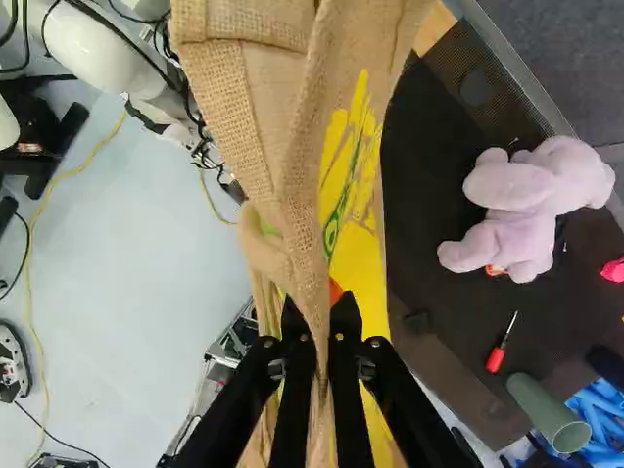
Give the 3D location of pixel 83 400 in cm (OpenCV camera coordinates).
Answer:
(-151.5, 110.8, 150.9)

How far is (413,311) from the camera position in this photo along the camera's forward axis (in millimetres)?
598

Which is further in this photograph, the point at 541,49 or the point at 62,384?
the point at 62,384

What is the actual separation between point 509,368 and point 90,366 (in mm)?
2174

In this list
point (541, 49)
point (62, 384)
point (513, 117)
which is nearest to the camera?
point (541, 49)

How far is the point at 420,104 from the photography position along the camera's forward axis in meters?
0.520

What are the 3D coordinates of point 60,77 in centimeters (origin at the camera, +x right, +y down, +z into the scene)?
(-128.0, -79.6, 120.8)

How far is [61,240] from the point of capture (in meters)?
1.350

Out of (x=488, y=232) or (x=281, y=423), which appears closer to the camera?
(x=281, y=423)

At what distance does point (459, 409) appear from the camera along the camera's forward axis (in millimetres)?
635

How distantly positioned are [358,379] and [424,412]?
2.9 cm

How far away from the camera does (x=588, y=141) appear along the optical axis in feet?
1.541

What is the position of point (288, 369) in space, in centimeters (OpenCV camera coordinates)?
(-1.1, 6.5, 11.0)

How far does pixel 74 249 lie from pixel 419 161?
1.807m

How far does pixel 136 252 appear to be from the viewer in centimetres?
133.3

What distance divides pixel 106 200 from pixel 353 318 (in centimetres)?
163.3

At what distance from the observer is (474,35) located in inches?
19.24

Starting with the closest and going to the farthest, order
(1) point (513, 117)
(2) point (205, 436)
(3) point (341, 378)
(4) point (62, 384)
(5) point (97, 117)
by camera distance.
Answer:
(2) point (205, 436) < (3) point (341, 378) < (1) point (513, 117) < (5) point (97, 117) < (4) point (62, 384)

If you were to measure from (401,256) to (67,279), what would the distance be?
1.852 m

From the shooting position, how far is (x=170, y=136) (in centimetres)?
70.8

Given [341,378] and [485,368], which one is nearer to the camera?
[341,378]

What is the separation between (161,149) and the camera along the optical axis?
1.230 metres

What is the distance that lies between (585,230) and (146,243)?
1.761 metres
